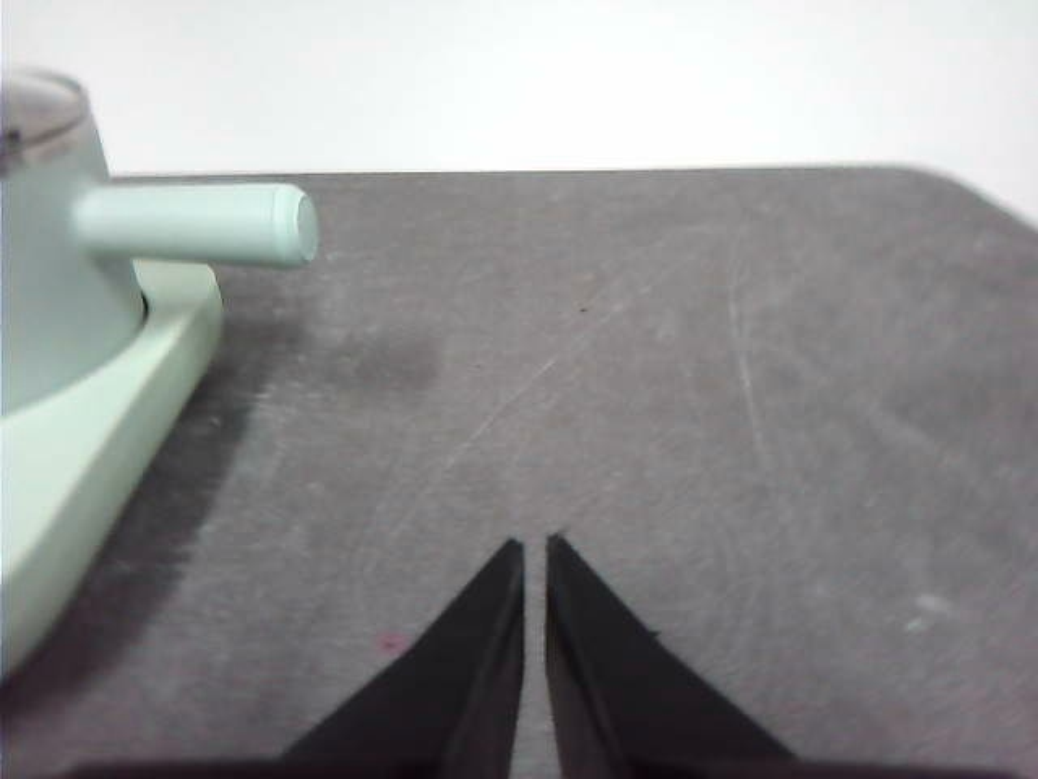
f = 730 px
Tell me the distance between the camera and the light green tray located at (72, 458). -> 25 cm
